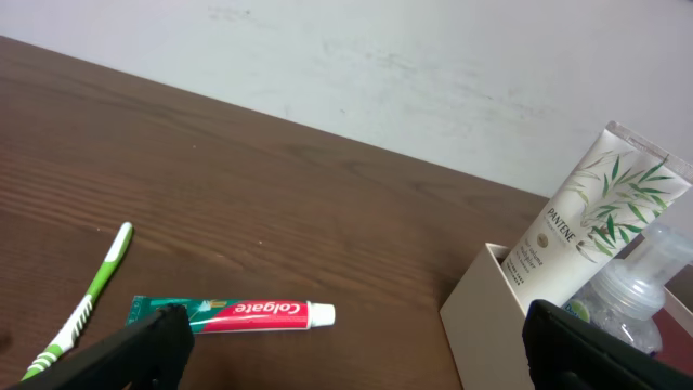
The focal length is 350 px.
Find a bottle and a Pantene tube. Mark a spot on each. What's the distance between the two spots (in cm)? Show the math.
Bottle: at (617, 302), depth ≈ 23.7 cm
Pantene tube: at (626, 182), depth ≈ 20.6 cm
Gap across the image ≈ 8.3 cm
Depth gap = 23.7 − 20.6 = 3.1 cm
Distance = √(gap across the image² + depth gap²) = √(8.3² + 3.1²) = 8.9 cm
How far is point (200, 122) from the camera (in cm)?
50.4
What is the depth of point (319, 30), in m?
0.528
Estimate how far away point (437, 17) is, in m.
0.515
